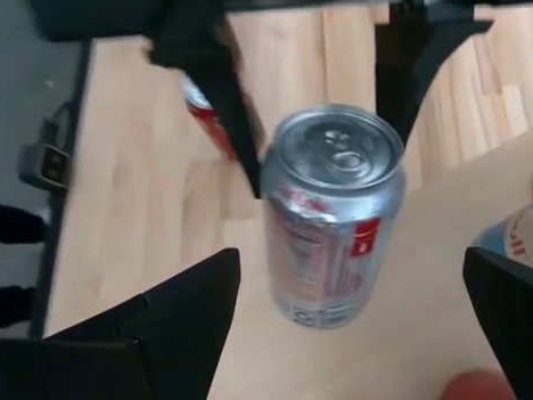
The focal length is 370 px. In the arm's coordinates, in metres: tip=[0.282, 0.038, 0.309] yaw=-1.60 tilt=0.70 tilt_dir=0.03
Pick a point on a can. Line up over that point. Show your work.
Can: pixel (328, 218)
Going straight down, the gripper lands at: (350, 284)
Offset right in the image ≈ -0.009 m
Offset up in the image ≈ 0.021 m
Image right, in the arm's axes = (cos(yaw), sin(yaw)) = (cos(-1.60), sin(-1.60)) = (-0.029, -1.000)
Image up, in the arm's axes = (-sin(yaw), cos(yaw)) = (1.000, -0.029)
Move = offset right × image right + offset up × image up = -0.009 × (-0.029, -1.000) + 0.021 × (1.000, -0.029) = (0.021, 0.008) m
Target = tip + move = (0.282, 0.038) + (0.021, 0.008) = (0.303, 0.046) m
Distance to move = √(0.021² + 0.008²) = 0.022 m
Already lined up (within 0.02 m)? 0.022 ≥ 0.02, so no
